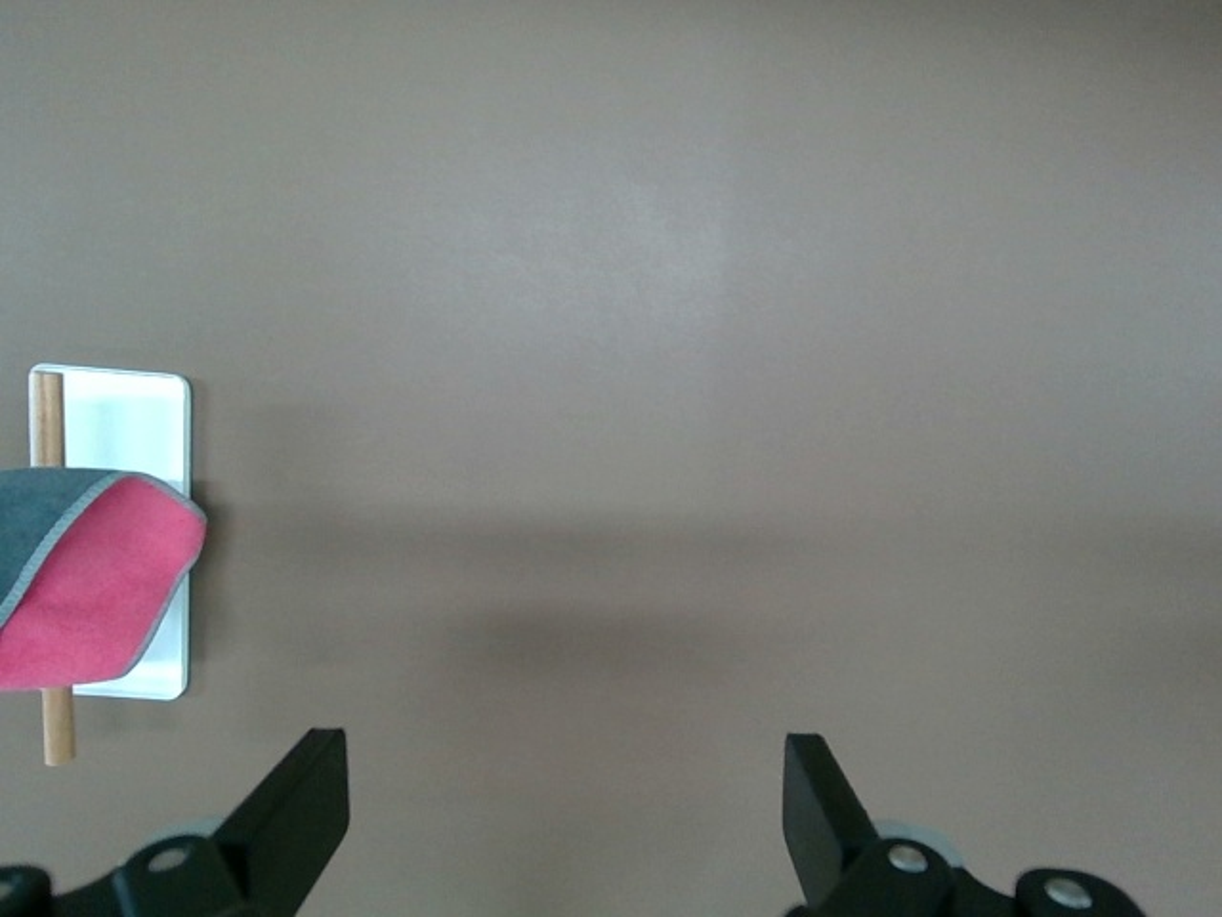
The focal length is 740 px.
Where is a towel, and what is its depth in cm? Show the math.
Pixel: (96, 575)
Endpoints: (103, 470), (103, 681)
Size in the image = 681 - 470 = 211 px
Physical size ≈ 13.1 cm
Distance = focal length × physical size / size in the image = 740 × 13.1 / 211 = 45.9 cm
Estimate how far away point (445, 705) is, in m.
0.556
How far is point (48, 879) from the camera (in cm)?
10.0
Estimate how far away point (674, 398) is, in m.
0.530
